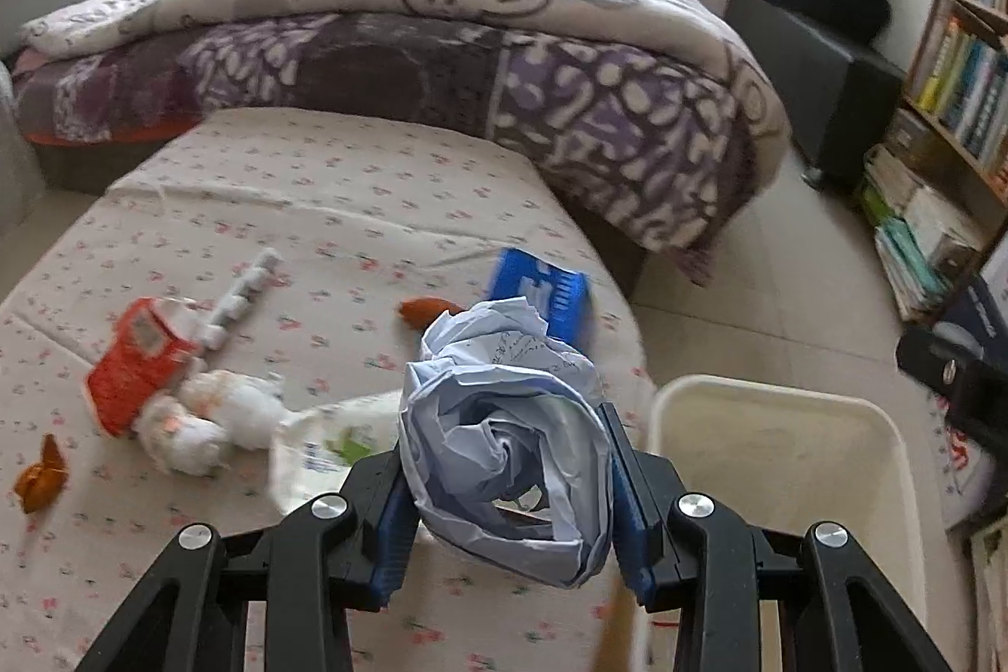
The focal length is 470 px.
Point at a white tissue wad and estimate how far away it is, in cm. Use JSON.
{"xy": [499, 403], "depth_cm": 10.2}
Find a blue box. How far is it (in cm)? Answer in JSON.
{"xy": [557, 291], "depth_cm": 27.7}
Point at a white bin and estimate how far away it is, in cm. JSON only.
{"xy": [787, 457], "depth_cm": 32.2}
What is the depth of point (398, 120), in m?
0.492
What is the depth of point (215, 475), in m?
0.216
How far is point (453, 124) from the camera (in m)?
0.488
